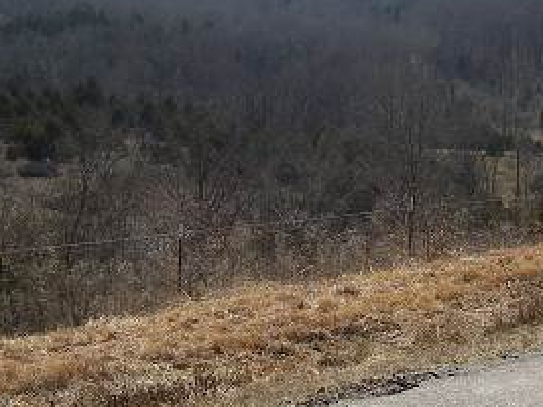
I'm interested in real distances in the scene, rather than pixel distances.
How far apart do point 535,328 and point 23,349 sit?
475 cm

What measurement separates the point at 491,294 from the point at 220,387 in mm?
4406

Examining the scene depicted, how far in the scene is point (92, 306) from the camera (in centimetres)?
1357

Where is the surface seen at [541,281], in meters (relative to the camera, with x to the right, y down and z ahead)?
(3.16, 0.91, 11.72)

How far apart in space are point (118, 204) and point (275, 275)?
53.2ft

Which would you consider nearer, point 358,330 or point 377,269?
point 358,330

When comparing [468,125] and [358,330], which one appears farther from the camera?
[468,125]

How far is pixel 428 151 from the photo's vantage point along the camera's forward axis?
55.5m

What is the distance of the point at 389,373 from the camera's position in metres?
7.74

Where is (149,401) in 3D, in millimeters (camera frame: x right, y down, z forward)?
(-863, 1405, 7205)

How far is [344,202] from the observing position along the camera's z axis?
43.9m

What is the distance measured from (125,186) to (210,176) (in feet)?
23.5

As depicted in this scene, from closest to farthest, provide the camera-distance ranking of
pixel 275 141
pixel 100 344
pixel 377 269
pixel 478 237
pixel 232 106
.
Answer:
pixel 100 344 → pixel 377 269 → pixel 478 237 → pixel 275 141 → pixel 232 106

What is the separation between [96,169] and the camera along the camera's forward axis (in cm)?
3466

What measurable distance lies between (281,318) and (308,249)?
6966mm

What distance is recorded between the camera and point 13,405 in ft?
23.9

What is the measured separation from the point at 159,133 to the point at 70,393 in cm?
6409

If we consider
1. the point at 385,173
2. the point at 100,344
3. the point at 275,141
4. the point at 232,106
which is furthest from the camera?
the point at 232,106

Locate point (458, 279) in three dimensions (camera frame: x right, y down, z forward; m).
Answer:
(2.21, 0.90, 11.87)

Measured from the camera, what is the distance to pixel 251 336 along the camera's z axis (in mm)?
9087

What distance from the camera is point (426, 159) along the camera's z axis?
5162 cm

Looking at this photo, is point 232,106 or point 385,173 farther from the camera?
point 232,106

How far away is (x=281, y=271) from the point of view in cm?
1507
